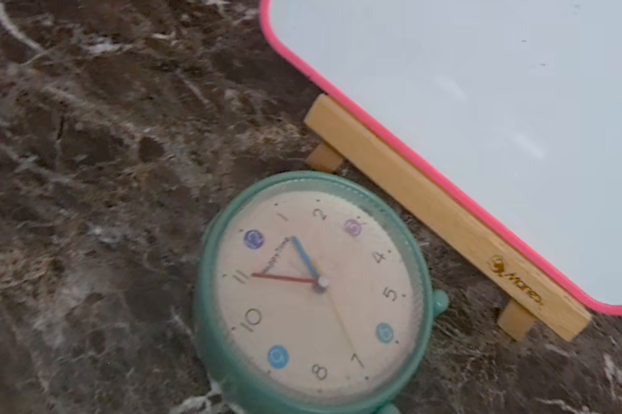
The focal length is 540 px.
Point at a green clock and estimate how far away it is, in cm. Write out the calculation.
Location: (314, 297)
Edges: (200, 261), (426, 352)
Apparent size = √((426 − 200)² + (352 − 261)²) = 244 px
Physical size ≈ 11.8 cm
Distance from the camera = focal length × physical size / apparent size = 540 × 11.8 / 244 = 26.1 cm
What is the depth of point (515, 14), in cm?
25.9
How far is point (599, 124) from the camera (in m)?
0.262
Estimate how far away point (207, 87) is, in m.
0.356
